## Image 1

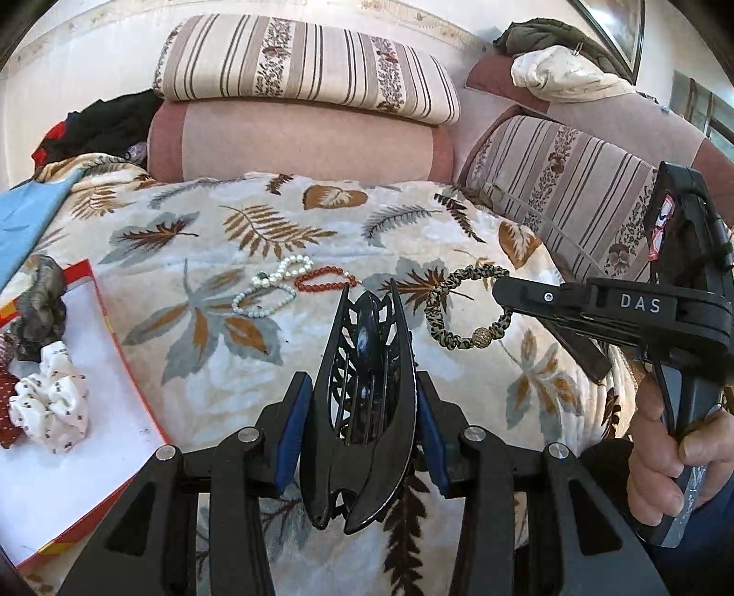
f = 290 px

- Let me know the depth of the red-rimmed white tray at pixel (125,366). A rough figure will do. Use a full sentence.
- From the viewpoint of this photo, the red-rimmed white tray at pixel (125,366) is 0.17 metres away.
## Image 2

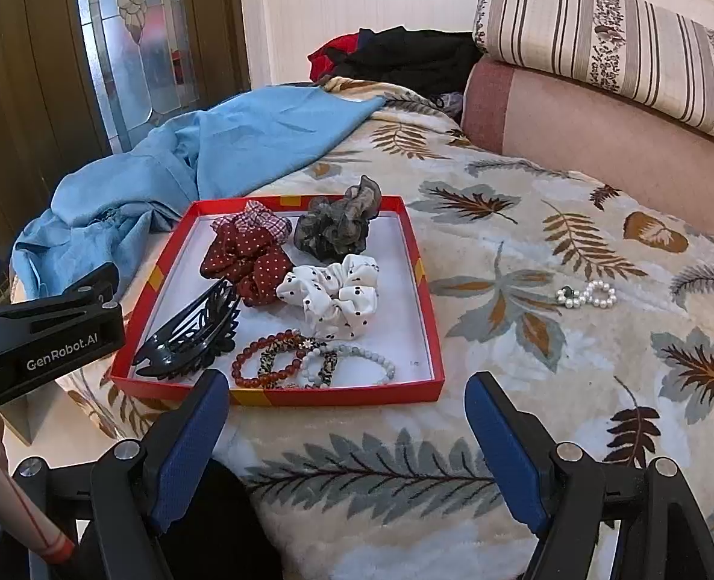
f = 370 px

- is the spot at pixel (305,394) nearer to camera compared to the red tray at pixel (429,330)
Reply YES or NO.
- YES
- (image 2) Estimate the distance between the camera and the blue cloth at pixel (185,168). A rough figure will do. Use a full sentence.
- The distance from the camera to the blue cloth at pixel (185,168) comes out to 0.49 metres.
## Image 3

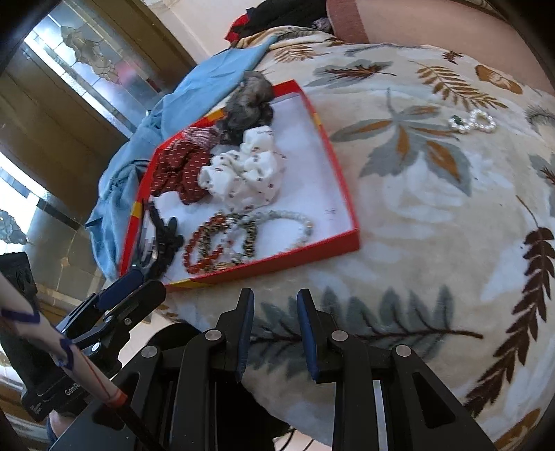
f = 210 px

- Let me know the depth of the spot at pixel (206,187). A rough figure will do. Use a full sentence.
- Looking through the camera, the spot at pixel (206,187) is about 0.20 metres away.
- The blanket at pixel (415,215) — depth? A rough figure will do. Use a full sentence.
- The distance from the camera to the blanket at pixel (415,215) comes out to 0.14 metres.
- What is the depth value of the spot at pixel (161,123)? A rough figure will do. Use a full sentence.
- Measured from the camera, the spot at pixel (161,123) is 0.39 metres away.
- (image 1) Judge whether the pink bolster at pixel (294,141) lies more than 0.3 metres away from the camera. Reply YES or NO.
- YES
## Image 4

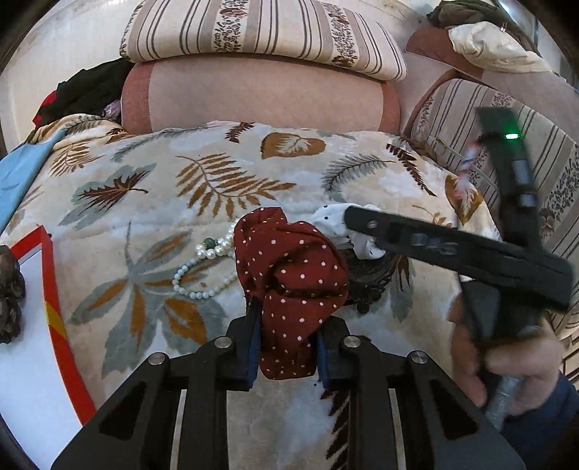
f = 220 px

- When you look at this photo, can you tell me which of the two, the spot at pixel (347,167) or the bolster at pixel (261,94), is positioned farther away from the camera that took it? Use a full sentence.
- Of the pair the spot at pixel (347,167) and the bolster at pixel (261,94), the one farther out is the bolster at pixel (261,94).
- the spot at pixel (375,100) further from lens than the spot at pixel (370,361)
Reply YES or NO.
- YES
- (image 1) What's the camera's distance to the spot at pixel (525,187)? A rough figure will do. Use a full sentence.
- The camera sees the spot at pixel (525,187) at a depth of 0.60 metres.
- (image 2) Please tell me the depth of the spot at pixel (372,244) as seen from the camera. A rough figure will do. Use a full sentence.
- The distance from the camera to the spot at pixel (372,244) is 0.41 metres.
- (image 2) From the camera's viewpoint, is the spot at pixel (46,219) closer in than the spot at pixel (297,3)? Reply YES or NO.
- YES
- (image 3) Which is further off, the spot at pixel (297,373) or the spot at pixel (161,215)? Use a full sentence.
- Comparing the spot at pixel (297,373) with the spot at pixel (161,215), the object at greater depth is the spot at pixel (161,215).
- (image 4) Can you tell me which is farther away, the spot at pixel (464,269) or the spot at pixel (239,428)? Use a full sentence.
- Of the spot at pixel (464,269) and the spot at pixel (239,428), the one sitting further away is the spot at pixel (239,428).
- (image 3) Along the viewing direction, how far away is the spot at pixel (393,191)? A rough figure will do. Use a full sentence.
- Seen from the camera, the spot at pixel (393,191) lies at a depth of 0.15 metres.
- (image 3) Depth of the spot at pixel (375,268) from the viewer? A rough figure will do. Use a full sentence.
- The estimated depth of the spot at pixel (375,268) from the camera is 0.13 metres.
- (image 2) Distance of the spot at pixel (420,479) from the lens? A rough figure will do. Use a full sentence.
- The distance between the lens and the spot at pixel (420,479) is 0.23 metres.
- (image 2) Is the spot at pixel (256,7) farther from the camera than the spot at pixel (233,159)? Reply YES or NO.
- YES
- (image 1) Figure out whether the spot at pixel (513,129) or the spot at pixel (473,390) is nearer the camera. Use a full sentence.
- Between the spot at pixel (473,390) and the spot at pixel (513,129), the one that comes first in depth is the spot at pixel (473,390).
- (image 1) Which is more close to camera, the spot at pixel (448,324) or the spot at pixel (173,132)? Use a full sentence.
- Of the spot at pixel (448,324) and the spot at pixel (173,132), the camera is closer to the spot at pixel (448,324).
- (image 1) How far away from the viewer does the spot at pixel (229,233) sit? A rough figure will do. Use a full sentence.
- In camera coordinates, the spot at pixel (229,233) has a depth of 0.35 metres.
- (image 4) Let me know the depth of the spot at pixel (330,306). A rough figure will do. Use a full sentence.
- As far as I can tell, the spot at pixel (330,306) is 0.09 metres from the camera.
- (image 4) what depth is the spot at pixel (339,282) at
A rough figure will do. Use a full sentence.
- The estimated depth of the spot at pixel (339,282) from the camera is 0.09 metres.
